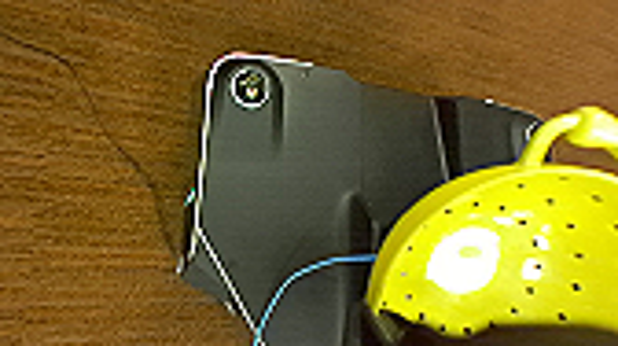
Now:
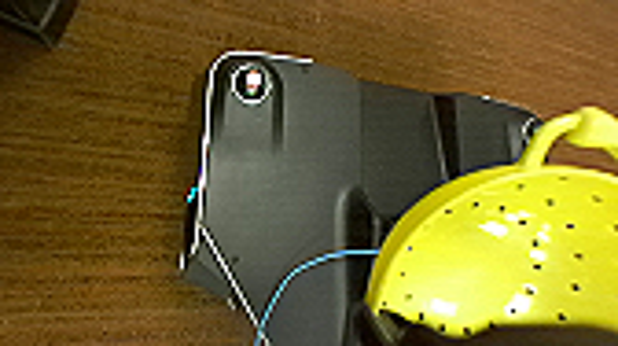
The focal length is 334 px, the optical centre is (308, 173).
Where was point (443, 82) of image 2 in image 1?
[445, 86]
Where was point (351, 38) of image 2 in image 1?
[350, 42]
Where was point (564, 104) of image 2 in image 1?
[567, 108]
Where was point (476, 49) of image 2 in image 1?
[478, 52]
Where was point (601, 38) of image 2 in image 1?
[607, 39]
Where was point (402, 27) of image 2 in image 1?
[403, 30]
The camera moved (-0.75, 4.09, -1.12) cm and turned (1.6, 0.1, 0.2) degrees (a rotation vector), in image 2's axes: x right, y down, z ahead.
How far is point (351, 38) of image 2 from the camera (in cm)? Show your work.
Same point in image 1: (350, 42)
Lens distortion: small
With the camera's turn undone = (350, 42) rotated by (-1.6, -0.1, -0.2) degrees = (349, 53)
Disparity in y = 53 − 38 = 15 px
Pixels from centre = 53 − 173 = -120 px
Depth = (focal length × move down − pixels from centre × move ahead) / disparity = (334 × 4.09 − (-120) × (-1.12)) / 15 = (1366.06 − 134.4) / 15 = 1231.66 / 15 = 82.1 cm
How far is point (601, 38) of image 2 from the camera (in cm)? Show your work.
Same point in image 1: (607, 39)
Lens distortion: small
With the camera's turn undone = (607, 39) rotated by (-1.6, -0.1, -0.2) degrees = (602, 49)
Disparity in y = 49 − 38 = 11 px
Pixels from centre = 49 − 173 = -124 px
Depth = (focal length × move down − pixels from centre × move ahead) / disparity = (334 × 4.09 − (-124) × (-1.12)) / 11 = (1366.06 − 138.88) / 11 = 1227.18 / 11 = 111.6 cm
